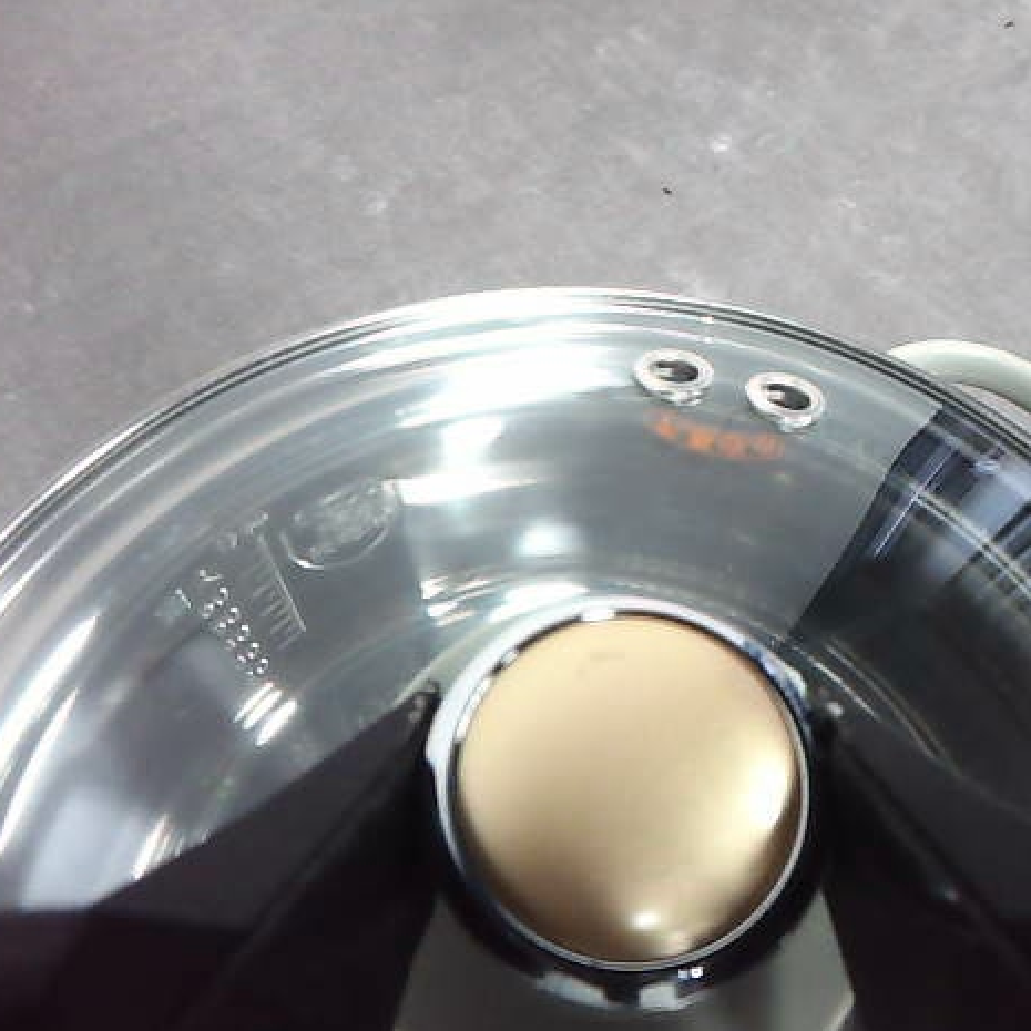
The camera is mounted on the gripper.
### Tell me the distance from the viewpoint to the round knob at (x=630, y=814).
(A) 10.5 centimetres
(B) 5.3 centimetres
A

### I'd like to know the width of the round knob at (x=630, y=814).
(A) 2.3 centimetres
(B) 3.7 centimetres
B

